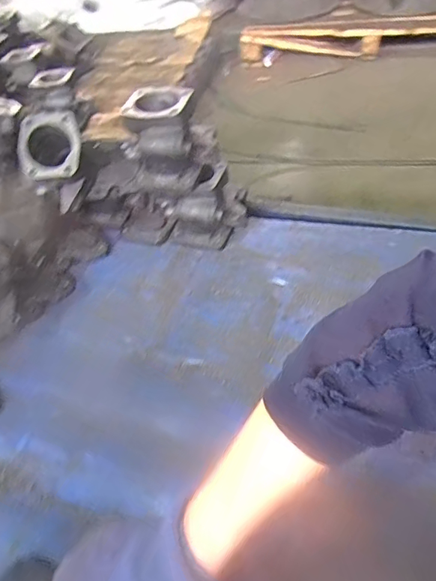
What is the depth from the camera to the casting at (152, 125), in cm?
72.0
